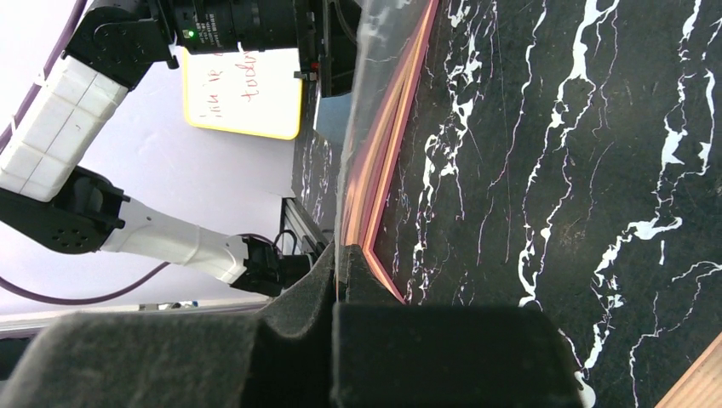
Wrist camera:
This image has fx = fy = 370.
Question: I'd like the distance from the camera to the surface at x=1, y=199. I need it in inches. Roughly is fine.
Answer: 15 inches

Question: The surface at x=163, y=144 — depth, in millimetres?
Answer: 813 millimetres

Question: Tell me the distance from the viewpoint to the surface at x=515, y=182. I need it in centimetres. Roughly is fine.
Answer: 25 centimetres

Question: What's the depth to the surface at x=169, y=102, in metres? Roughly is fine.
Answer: 0.79 metres

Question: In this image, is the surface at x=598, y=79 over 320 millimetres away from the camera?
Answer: no

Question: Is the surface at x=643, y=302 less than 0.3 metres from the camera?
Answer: yes

